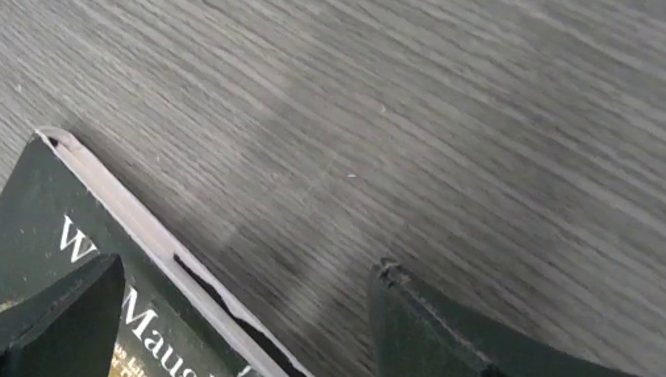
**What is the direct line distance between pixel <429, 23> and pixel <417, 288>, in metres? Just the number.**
0.069

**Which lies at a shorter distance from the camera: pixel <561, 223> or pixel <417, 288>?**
pixel <417, 288>

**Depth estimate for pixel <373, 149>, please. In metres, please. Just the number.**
0.155

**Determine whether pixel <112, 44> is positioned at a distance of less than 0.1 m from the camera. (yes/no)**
no

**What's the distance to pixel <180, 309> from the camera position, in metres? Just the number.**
0.159

